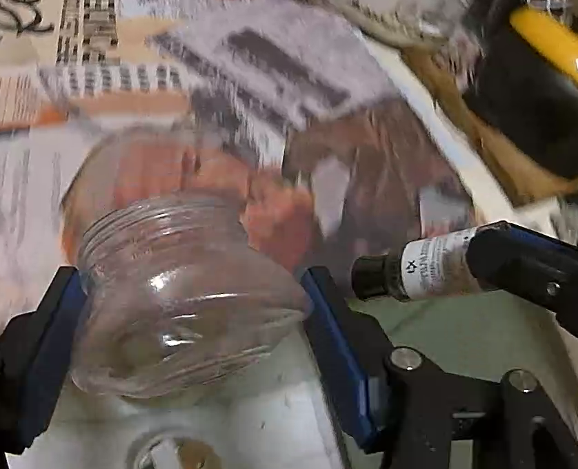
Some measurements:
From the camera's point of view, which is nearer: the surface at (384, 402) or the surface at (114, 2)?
the surface at (384, 402)
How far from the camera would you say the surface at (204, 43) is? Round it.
18 inches
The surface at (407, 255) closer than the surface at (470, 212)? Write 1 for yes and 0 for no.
1
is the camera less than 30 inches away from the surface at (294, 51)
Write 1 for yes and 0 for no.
1
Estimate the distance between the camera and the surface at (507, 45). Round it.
19 inches
